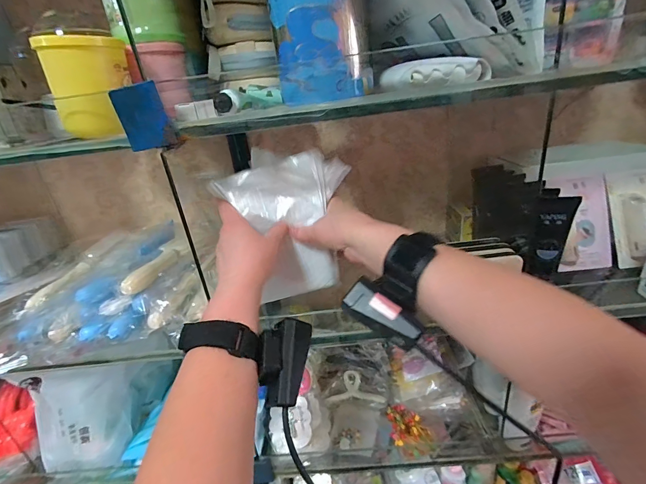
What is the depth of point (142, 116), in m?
0.29
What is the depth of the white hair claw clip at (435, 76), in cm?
31.9
